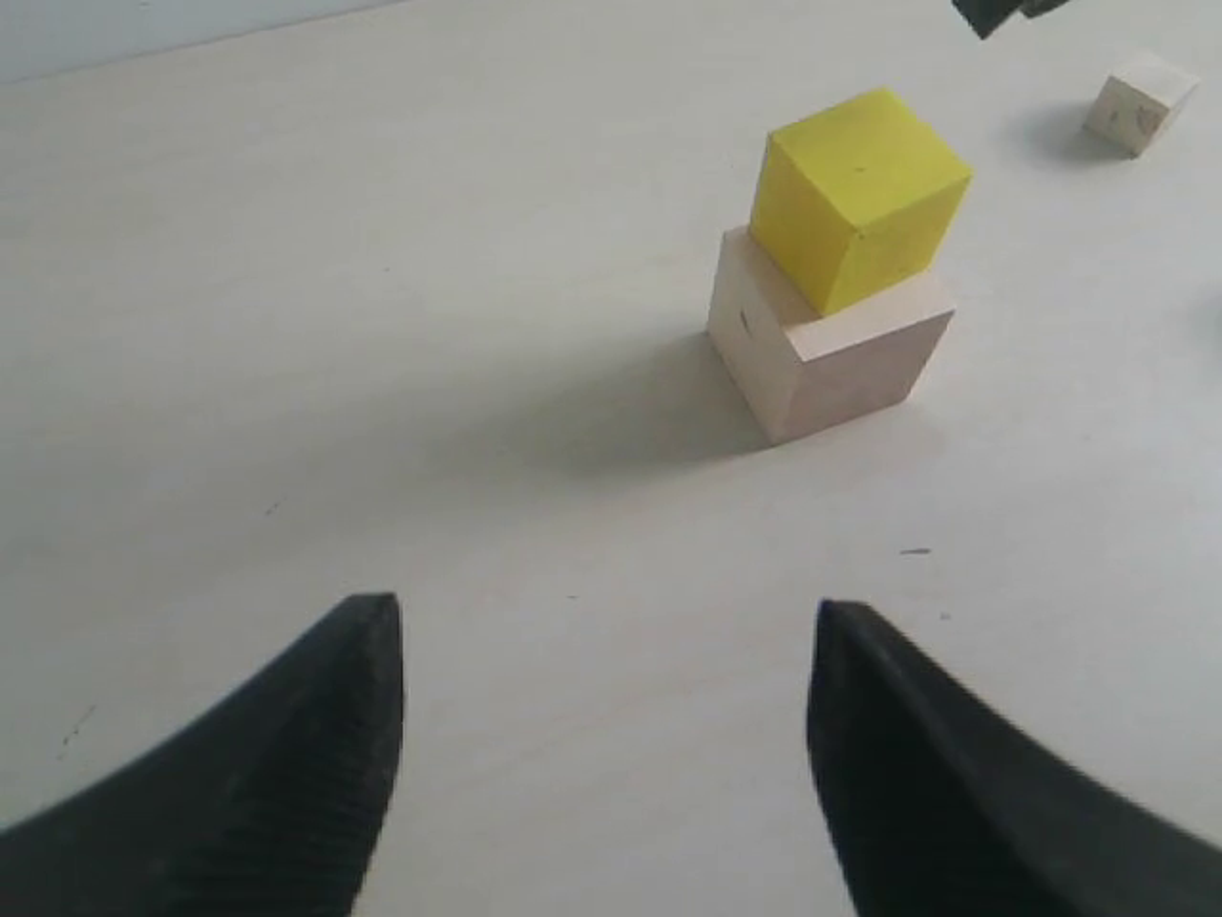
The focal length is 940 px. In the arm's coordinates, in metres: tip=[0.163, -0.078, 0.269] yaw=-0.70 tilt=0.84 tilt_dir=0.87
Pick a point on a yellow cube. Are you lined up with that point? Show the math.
Yellow cube: pixel (860, 191)
Where the gripper would land, going straight down: (603, 837)
Error right in the image ≈ 0.099 m
Error up in the image ≈ 0.227 m
Image right, in the arm's axes = (cos(yaw), sin(yaw)) = (cos(-0.70), sin(-0.70)) = (0.765, -0.644)
Image up, in the arm's axes = (-sin(yaw), cos(yaw)) = (0.644, 0.765)
Move = error right × image right + error up × image up = 0.099 × (0.765, -0.644) + 0.227 × (0.644, 0.765) = (0.222, 0.110) m
Target = tip + move = (0.163, -0.078) + (0.222, 0.110) = (0.385, 0.032) m
Length of the move = √(0.222² + 0.110²) = 0.248 m
Lined up (within 0.02 m)? 0.248 ≥ 0.02, so no
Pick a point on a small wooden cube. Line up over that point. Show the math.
Small wooden cube: pixel (808, 373)
Where the gripper would land, going straight down: (603, 837)
Error right in the image ≈ 0.089 m
Error up in the image ≈ 0.185 m
Image right, in the arm's axes = (cos(yaw), sin(yaw)) = (cos(-0.70), sin(-0.70)) = (0.765, -0.644)
Image up, in the arm's axes = (-sin(yaw), cos(yaw)) = (0.644, 0.765)
Move = error right × image right + error up × image up = 0.089 × (0.765, -0.644) + 0.185 × (0.644, 0.765) = (0.187, 0.084) m
Target = tip + move = (0.163, -0.078) + (0.187, 0.084) = (0.350, 0.006) m
Length of the move = √(0.187² + 0.084²) = 0.205 m
Lined up before the move (within 0.02 m)? 0.205 ≥ 0.02, so no
